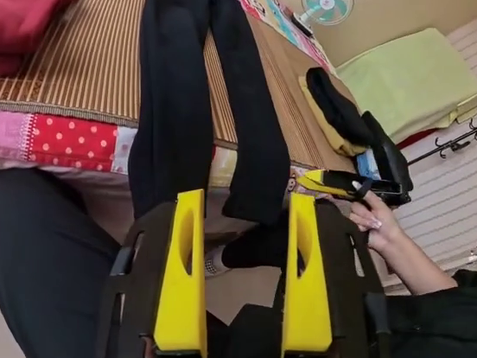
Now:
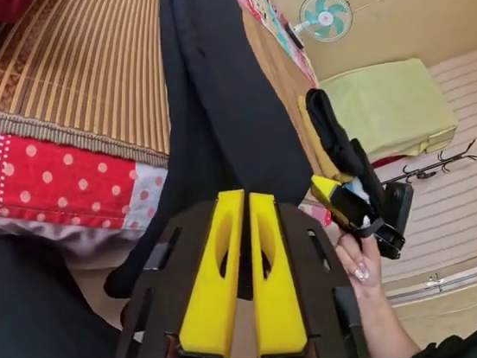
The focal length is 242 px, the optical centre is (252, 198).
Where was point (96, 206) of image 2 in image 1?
[90, 154]
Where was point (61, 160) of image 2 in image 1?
[68, 126]
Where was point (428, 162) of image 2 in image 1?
[460, 132]
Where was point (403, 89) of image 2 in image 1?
[423, 61]
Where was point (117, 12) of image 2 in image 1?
[105, 33]
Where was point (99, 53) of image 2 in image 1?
[93, 62]
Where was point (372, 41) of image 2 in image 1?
[381, 17]
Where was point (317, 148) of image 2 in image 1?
[322, 122]
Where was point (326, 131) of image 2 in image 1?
[327, 104]
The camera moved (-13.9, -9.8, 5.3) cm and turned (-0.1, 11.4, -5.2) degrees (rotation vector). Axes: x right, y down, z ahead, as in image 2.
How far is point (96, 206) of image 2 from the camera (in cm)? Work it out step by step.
Match in image 1: (90, 154)
Lens distortion: too large to triangulate
Estimated depth ≈ 20.5 cm
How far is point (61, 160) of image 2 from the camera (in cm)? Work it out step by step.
Match in image 1: (68, 126)
Lens distortion: too large to triangulate
Estimated depth ≈ 17.0 cm
